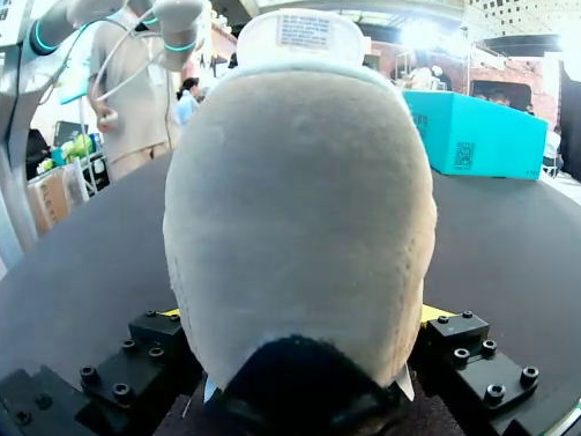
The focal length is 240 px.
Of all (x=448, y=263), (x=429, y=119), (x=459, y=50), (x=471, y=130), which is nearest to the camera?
(x=448, y=263)

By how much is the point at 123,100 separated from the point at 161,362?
103.5 cm

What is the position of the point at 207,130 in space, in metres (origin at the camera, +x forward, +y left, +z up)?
(0.049, 0.018, 0.019)

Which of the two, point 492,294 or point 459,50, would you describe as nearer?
point 492,294

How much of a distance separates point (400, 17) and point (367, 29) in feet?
2.739

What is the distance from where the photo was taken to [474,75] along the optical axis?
3516 millimetres

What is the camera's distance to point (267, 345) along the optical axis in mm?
49

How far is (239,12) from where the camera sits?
164.00 inches

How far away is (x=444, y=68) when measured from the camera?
3.725 m

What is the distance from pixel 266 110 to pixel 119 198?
1.317 ft

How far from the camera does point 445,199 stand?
0.260 m

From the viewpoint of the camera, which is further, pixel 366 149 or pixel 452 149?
pixel 452 149

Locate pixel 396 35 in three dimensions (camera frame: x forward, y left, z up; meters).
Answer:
(3.797, -2.214, 3.981)

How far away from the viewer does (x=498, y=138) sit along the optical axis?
0.973 feet

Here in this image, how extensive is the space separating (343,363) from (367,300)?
0.64 inches

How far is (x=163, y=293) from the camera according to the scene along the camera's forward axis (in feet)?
0.502

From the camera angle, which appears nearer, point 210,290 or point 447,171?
point 210,290

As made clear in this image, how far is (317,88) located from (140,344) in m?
0.092

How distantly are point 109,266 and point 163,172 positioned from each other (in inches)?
12.01

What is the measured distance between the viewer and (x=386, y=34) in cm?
386.4

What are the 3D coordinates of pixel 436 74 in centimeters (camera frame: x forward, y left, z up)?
(335.1, -265.8, 268.9)

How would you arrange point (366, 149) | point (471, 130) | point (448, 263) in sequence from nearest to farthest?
1. point (366, 149)
2. point (448, 263)
3. point (471, 130)

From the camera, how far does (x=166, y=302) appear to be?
0.144 meters
